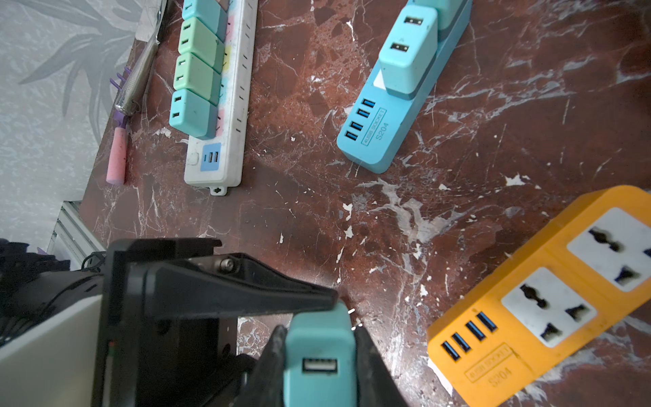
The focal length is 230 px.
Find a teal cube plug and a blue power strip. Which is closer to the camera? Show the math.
Teal cube plug: at (193, 113), depth ≈ 26.8 cm
Blue power strip: at (371, 136), depth ≈ 20.7 cm
Compare the depths: 20.7 < 26.8
Answer: blue power strip
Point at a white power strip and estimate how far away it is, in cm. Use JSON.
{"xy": [220, 175], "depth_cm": 28.6}
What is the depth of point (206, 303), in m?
0.097
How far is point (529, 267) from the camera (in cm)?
15.1
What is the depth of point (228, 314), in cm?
9.8
